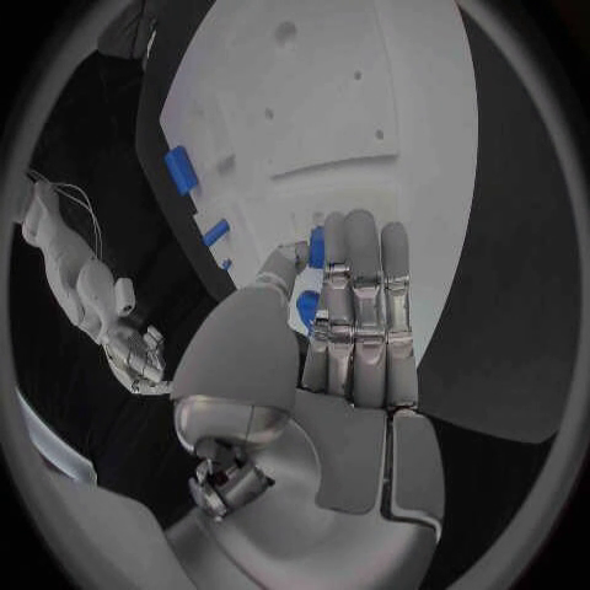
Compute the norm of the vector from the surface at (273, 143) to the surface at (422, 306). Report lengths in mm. roughly 171 mm
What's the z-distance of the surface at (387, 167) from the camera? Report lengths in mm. roughly 88 mm
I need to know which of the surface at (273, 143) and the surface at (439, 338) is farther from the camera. the surface at (439, 338)
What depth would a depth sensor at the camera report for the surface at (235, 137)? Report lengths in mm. roughly 133 mm
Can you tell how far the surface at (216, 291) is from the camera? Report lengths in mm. roughly 575 mm
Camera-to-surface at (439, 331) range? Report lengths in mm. roughly 139 mm
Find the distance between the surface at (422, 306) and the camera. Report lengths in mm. roughly 129 mm
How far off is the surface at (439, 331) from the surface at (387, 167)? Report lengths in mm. roughly 143 mm
